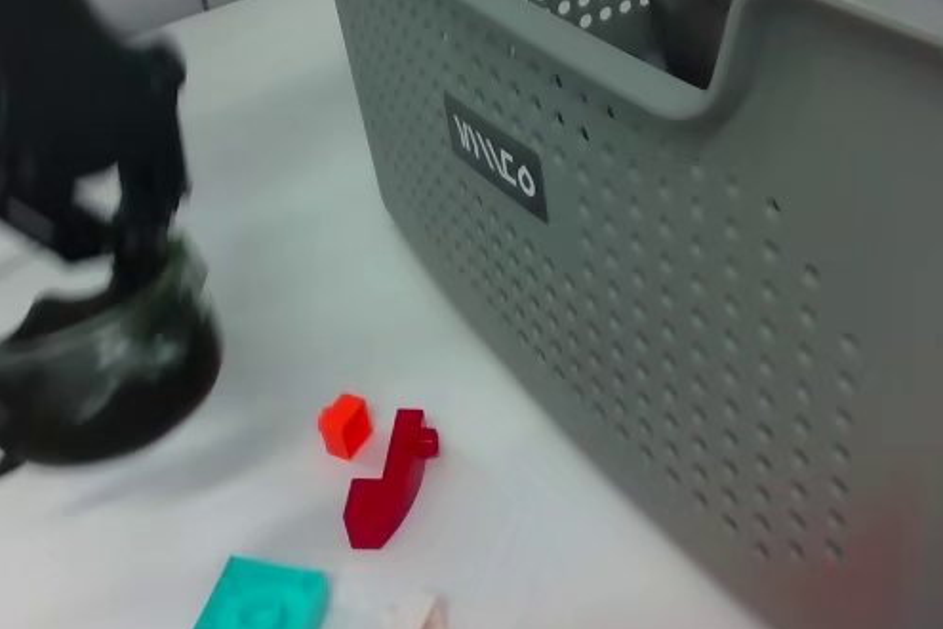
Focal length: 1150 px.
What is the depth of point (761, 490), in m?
0.273
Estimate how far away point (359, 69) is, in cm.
42.8
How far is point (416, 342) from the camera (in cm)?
43.0
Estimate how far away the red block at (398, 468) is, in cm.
38.6
